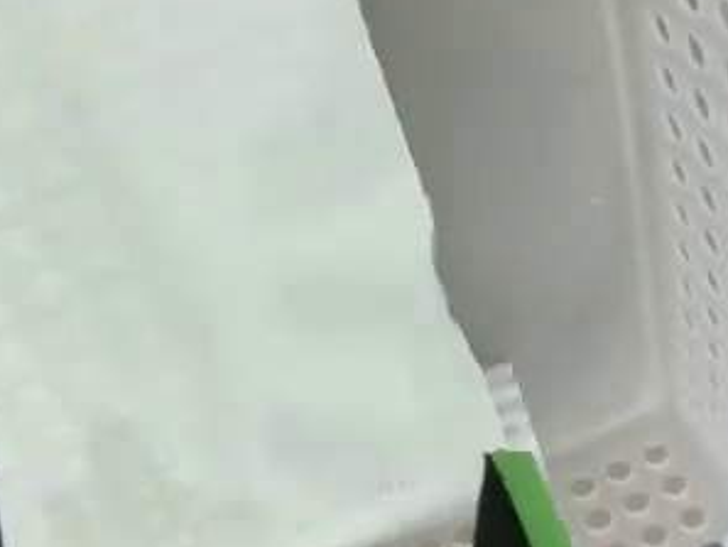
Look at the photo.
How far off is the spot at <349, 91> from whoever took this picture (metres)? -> 0.172 metres.
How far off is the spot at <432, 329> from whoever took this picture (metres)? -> 0.215 metres.
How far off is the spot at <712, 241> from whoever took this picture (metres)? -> 0.189 metres.
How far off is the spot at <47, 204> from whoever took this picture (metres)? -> 0.169 metres.
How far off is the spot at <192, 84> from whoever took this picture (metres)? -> 0.163 metres.
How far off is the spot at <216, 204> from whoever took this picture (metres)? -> 0.180 metres.
